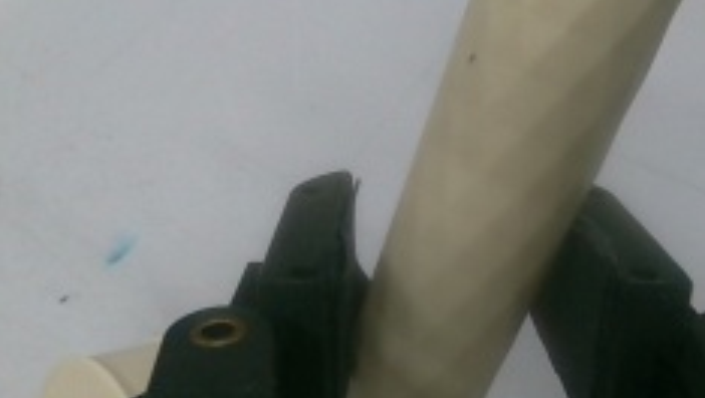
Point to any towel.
I don't see any towel in this image.
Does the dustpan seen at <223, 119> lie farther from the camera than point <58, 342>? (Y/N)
I can't tell, because I don't see any dustpan.
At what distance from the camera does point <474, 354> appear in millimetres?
The depth is 88 mm.
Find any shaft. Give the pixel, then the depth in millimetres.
<525, 149>, 75 mm
